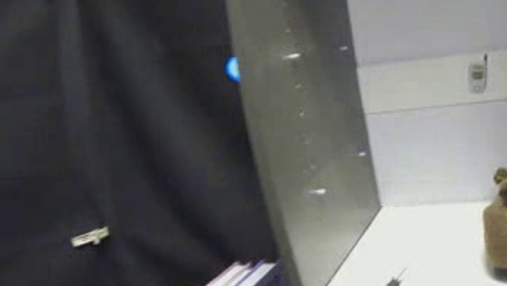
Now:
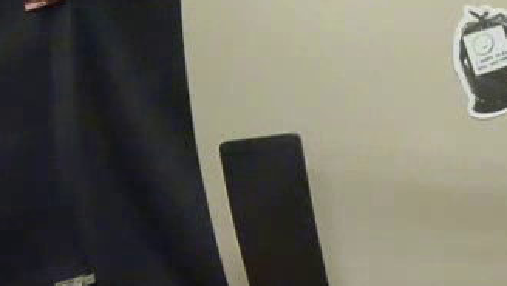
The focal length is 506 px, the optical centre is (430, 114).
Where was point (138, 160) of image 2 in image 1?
[143, 119]
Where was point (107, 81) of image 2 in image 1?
[112, 51]
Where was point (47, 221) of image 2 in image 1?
[62, 181]
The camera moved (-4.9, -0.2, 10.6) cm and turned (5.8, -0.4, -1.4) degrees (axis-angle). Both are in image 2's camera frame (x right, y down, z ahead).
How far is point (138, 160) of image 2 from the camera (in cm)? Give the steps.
In image 1: (143, 119)
Lens distortion: too large to triangulate
Depth by eye ≈ 80.5 cm
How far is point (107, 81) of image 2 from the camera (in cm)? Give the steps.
In image 1: (112, 51)
Lens distortion: too large to triangulate
Depth by eye ≈ 81.2 cm
